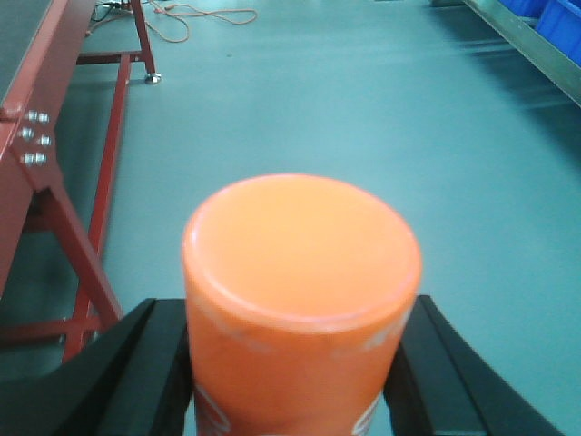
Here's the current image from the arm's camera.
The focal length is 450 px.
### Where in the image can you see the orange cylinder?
column 304, row 263

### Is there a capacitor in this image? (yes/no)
No.

